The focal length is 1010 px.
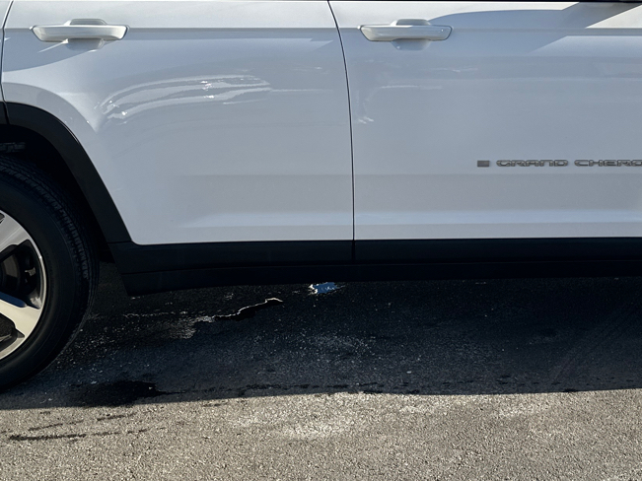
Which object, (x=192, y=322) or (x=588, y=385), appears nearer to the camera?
(x=588, y=385)

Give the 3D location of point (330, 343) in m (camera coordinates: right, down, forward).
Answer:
(0.04, 0.39, 3.96)

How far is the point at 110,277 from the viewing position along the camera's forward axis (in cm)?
504

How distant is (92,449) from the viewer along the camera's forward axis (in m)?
3.25

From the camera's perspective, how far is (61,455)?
10.6ft

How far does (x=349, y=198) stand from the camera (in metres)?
3.42

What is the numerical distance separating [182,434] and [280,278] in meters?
0.61

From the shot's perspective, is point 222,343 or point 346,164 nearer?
point 346,164

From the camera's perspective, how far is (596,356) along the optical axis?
12.1 ft

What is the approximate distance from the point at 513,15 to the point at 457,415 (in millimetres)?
1317

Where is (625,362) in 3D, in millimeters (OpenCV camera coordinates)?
(1097, 435, 3630)

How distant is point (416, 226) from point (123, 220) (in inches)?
39.0

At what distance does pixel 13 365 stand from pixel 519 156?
1.86 metres

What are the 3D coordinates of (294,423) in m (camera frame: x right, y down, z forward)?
(-0.08, 0.58, 3.34)

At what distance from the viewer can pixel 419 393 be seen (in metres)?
3.49

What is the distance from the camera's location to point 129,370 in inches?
151

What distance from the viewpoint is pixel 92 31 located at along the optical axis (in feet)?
10.8

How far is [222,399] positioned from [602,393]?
128cm

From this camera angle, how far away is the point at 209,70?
10.8 ft

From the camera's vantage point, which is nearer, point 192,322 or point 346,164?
point 346,164

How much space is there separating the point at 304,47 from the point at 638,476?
64.9 inches
